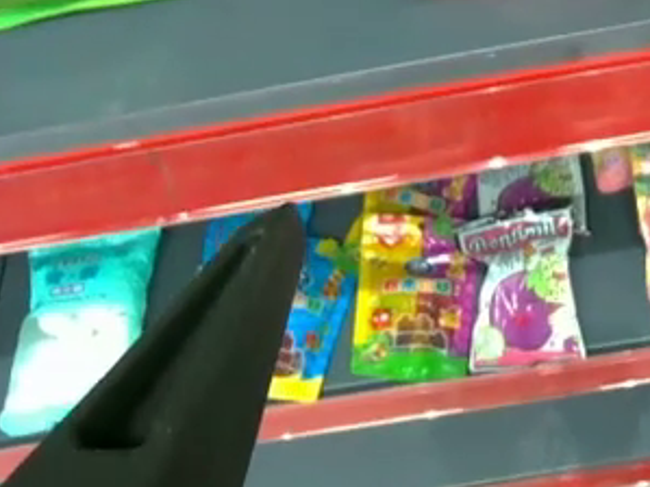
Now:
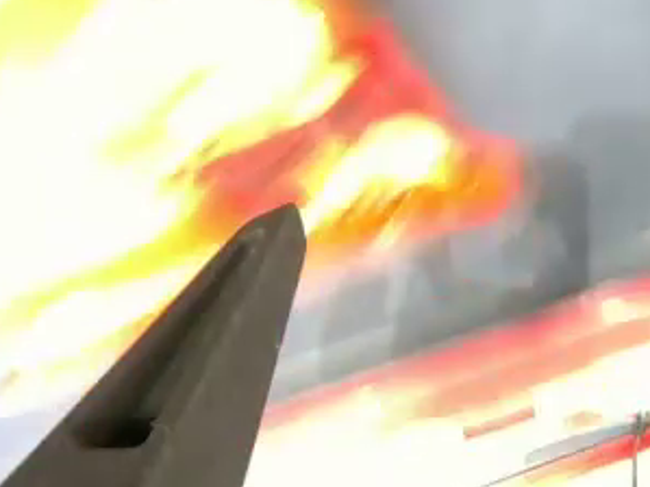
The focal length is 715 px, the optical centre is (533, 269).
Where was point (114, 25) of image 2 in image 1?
out of view
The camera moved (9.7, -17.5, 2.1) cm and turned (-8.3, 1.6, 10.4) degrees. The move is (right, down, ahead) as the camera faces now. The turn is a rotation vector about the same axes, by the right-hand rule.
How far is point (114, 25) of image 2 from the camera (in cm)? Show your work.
In image 1: out of view, so can't triangulate
Depth: about 20.0 cm
